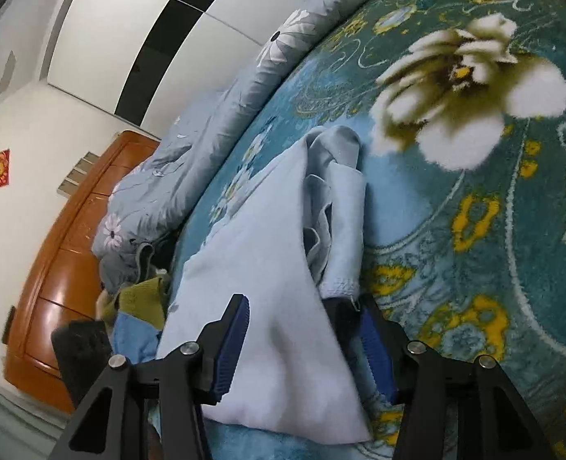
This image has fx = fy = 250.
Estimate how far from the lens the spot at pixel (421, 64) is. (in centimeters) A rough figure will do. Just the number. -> 14
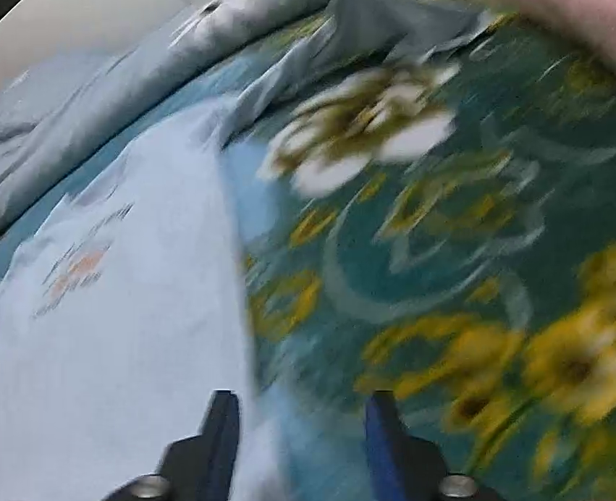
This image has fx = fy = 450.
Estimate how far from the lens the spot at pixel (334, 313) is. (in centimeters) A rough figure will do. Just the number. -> 19
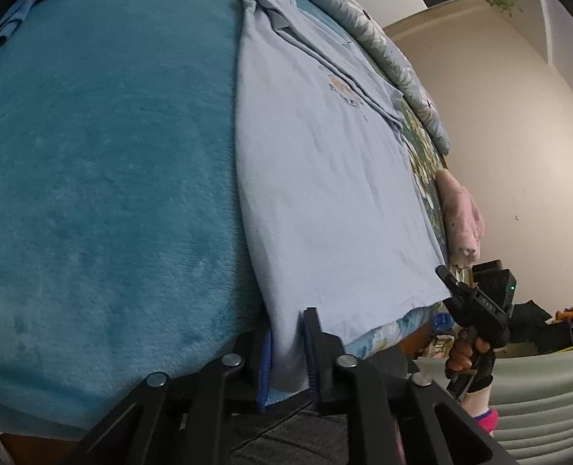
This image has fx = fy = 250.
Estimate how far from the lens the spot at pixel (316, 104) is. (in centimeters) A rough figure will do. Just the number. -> 20
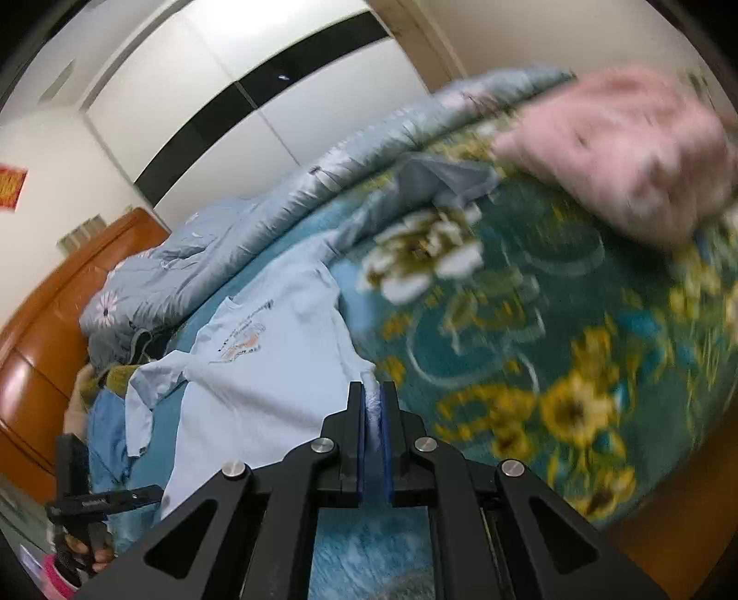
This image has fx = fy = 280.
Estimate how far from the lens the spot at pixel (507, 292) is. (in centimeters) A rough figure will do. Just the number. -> 19
